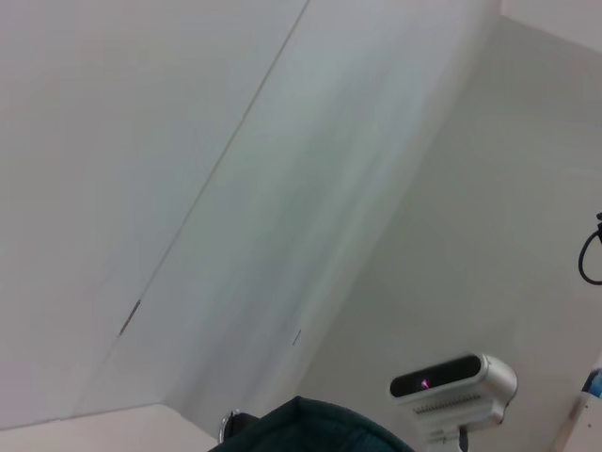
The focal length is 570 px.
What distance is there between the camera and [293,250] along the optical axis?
1038mm

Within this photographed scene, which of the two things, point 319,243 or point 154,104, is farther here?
point 319,243

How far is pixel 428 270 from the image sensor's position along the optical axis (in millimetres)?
1768

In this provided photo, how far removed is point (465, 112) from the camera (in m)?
1.821

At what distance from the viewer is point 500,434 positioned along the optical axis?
1.665 m

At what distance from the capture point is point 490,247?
176.1 centimetres

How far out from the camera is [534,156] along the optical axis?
1.776 meters

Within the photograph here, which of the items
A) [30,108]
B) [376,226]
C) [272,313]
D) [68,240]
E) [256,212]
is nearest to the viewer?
[30,108]

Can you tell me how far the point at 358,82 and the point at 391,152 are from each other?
450 mm

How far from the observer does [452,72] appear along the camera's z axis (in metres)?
1.549

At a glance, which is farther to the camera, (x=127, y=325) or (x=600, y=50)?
(x=600, y=50)

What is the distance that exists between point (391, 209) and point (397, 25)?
80.4 centimetres

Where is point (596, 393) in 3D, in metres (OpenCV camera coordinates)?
(0.867, 0.473, 1.664)

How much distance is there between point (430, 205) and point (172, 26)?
1.428 metres

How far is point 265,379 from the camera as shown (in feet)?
4.260

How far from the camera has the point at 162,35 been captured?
46.9cm

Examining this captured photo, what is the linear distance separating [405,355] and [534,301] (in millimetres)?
414

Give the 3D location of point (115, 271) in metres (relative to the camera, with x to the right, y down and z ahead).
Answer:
(-0.177, 0.042, 0.566)

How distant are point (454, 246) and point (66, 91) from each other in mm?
1520

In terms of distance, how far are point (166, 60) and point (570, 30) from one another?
5.385 feet

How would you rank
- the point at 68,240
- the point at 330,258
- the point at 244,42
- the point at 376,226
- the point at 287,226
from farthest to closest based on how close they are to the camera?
the point at 376,226
the point at 330,258
the point at 287,226
the point at 244,42
the point at 68,240

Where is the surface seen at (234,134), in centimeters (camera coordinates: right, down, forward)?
(-6.9, -10.7, 65.0)

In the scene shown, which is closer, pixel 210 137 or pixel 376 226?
pixel 210 137
